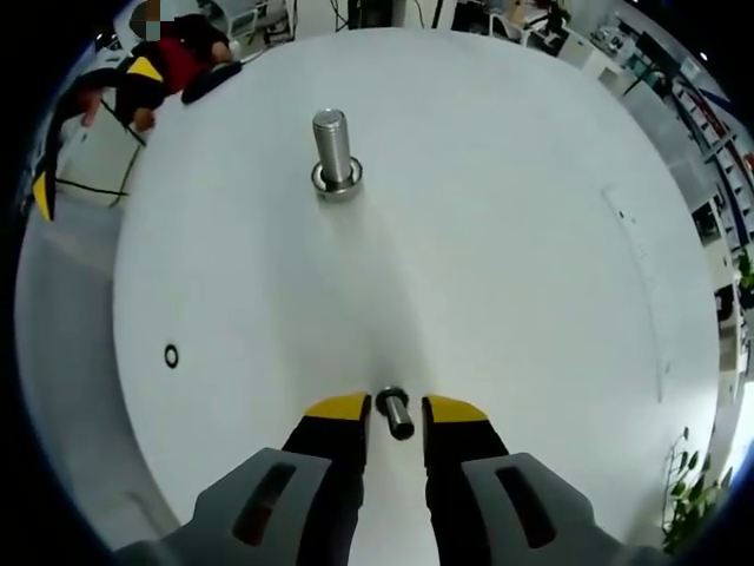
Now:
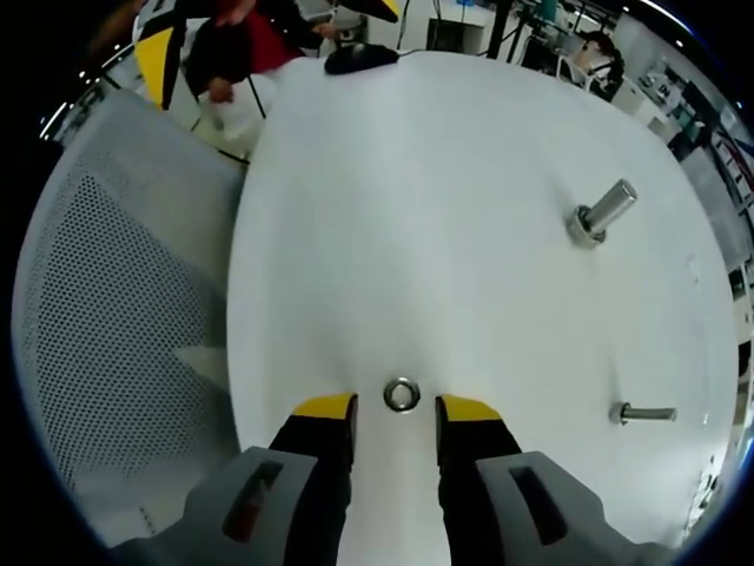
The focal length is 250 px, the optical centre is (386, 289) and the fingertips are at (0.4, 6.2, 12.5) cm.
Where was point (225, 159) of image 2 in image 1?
[101, 207]
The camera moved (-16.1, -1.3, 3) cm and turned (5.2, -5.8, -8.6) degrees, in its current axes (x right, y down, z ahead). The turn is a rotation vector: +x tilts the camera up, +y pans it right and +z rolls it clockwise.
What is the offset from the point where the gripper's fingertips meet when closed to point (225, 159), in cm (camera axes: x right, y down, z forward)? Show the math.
In image 1: (101, 207)
Lens distortion: too large to triangulate
Depth by eye ≈ 16.9 cm
Right of the camera ≈ -14.5 cm
Down from the camera ≈ -11.7 cm
Offset = (right, down, depth) − fingertips = (-14.5, -11.7, 16.9) − (0.4, 6.2, 12.5) = (-14.9, -17.9, 4.4) cm
Between the fingers? no
